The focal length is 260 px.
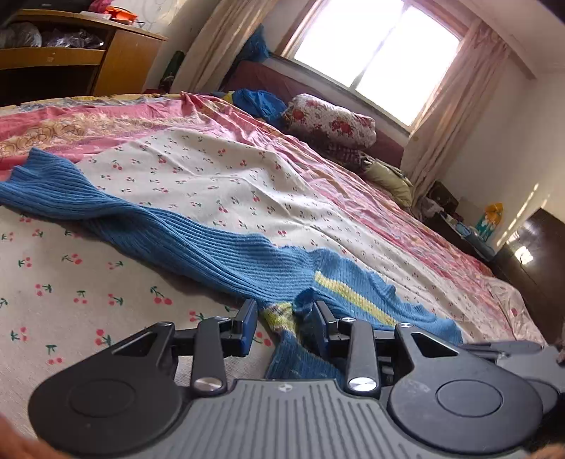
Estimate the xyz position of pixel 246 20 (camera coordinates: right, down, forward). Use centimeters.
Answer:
(-31.0, -181.4, 152.7)

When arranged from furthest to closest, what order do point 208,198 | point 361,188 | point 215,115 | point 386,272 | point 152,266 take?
point 361,188
point 215,115
point 386,272
point 208,198
point 152,266

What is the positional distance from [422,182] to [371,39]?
1.428 metres

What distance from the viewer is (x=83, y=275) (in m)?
0.146

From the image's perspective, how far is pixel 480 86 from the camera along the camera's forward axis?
1.557 m

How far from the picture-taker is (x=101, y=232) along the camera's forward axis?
0.175 meters

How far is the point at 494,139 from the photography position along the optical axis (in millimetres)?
1653

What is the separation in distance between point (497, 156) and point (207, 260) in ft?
8.270

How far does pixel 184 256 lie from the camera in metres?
0.182

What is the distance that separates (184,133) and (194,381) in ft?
1.559

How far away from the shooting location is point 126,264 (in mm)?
174

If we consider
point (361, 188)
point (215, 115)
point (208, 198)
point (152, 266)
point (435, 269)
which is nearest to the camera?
point (152, 266)

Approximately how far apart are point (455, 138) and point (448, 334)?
2.237m

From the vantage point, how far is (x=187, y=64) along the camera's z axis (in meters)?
1.616

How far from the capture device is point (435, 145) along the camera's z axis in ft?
6.001

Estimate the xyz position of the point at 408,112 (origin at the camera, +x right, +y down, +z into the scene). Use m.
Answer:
(1.146, -1.231, 2.027)

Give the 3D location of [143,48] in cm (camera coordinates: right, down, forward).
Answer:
(-65.8, -91.1, 82.8)

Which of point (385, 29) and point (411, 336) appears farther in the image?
point (385, 29)

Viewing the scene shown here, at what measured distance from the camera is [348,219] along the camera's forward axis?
0.565 meters

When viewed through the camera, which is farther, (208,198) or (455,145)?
(455,145)

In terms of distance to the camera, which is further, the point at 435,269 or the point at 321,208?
the point at 435,269

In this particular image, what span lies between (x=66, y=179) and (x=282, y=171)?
0.375 meters

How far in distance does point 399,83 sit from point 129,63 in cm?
218.0
